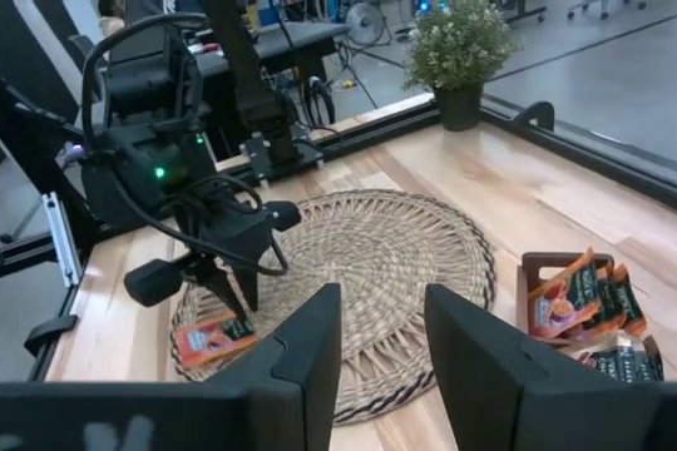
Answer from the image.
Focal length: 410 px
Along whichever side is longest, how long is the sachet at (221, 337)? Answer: around 7.8 centimetres
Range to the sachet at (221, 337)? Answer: Close to 43.0 centimetres.
